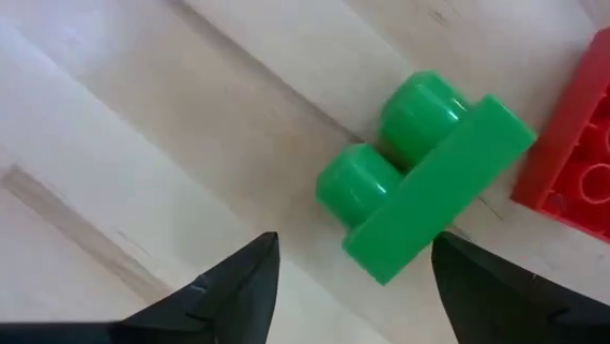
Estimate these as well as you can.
Check: the green block at (425, 176) lies to the left of the end effector? Answer in JSON.
=> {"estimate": false}
Estimate the sideways and vertical offset of the red block at (600, 161) from the gripper's line of sight. Use m. Answer in JSON. Count right and down as positive.
=> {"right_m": 0.075, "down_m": -0.026}
what's the forward distance to the green block at (425, 176) from the fingertips along the tool axis
Use m. Answer in JSON.
=> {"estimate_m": 0.005}
How far do you have to raise or lower the gripper, in its own frame, to point straight at the green block at (425, 176)? Use m. Answer in JSON. Positive means down.
=> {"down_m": -0.022}
What advance is still needed to bring the fingertips level with the red block at (600, 161)? Use m. Answer in JSON.
=> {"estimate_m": 0.010}
